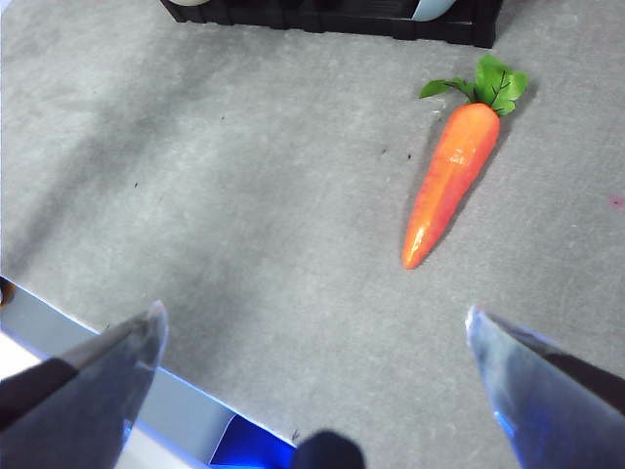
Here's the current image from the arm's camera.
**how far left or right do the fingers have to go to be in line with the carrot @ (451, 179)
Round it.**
Right 10 cm.

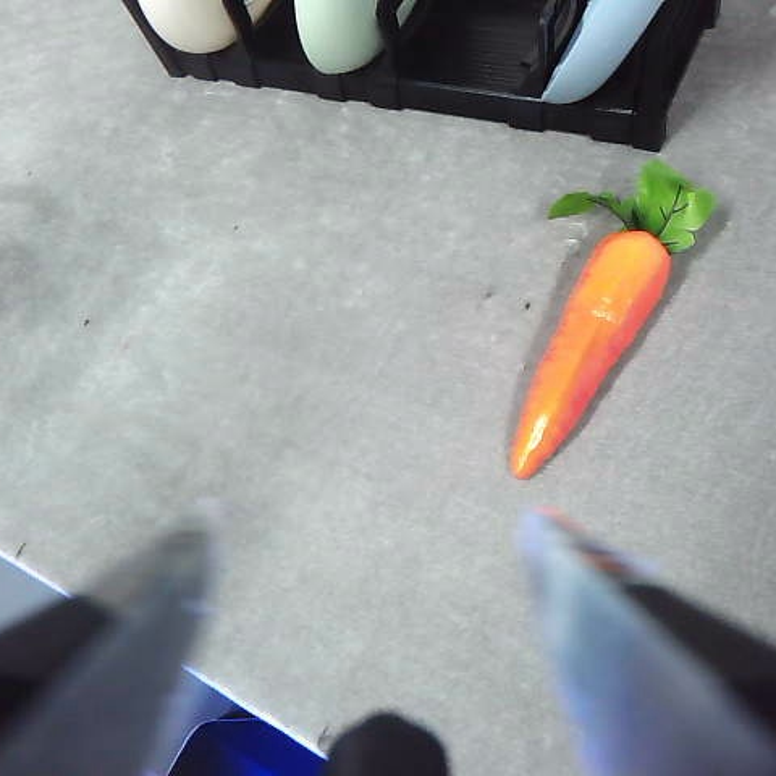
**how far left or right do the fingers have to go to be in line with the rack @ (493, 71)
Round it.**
Right 8 cm.

